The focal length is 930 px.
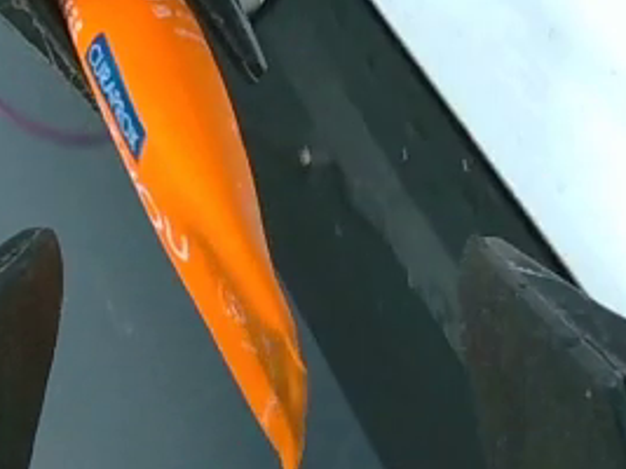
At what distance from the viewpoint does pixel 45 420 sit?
2.209 ft

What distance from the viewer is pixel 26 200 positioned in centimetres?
69.2

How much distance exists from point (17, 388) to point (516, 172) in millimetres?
310

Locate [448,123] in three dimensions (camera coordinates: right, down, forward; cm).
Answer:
(6.3, -5.2, 42.9)

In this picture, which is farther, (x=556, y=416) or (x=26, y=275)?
(x=26, y=275)

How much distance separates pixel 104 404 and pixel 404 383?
25.6cm

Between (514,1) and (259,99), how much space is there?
16.5cm

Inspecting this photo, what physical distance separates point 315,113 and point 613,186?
0.547 ft

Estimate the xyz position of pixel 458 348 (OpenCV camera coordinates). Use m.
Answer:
(0.065, 0.050, 0.426)

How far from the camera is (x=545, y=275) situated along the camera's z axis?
0.412 ft

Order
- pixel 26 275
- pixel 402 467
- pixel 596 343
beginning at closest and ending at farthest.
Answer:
pixel 596 343
pixel 26 275
pixel 402 467

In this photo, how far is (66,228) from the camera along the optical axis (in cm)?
65.2

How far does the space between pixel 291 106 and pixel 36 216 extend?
27.7cm

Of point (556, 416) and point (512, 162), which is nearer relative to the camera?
point (556, 416)

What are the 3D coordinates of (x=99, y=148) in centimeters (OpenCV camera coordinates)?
(-14.5, -5.9, 62.2)

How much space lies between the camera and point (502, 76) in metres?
0.408

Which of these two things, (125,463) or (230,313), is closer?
(230,313)

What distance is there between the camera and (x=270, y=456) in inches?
20.18

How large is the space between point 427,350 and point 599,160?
120 mm

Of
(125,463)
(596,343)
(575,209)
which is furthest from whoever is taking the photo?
(125,463)

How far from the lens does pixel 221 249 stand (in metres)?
0.156

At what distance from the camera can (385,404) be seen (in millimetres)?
456

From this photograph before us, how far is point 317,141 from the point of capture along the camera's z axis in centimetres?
48.3
